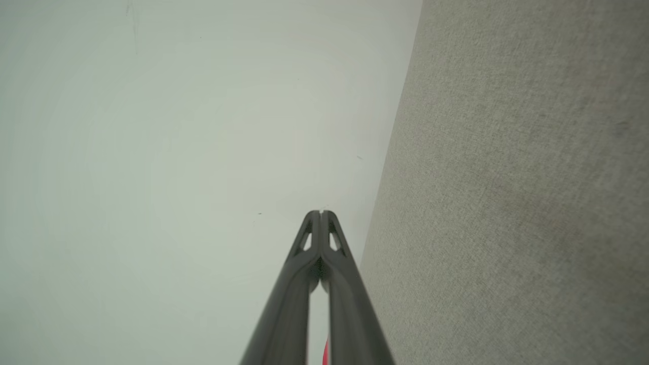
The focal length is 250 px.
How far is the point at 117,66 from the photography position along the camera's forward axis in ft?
1.304

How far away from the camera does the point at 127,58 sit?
396 millimetres
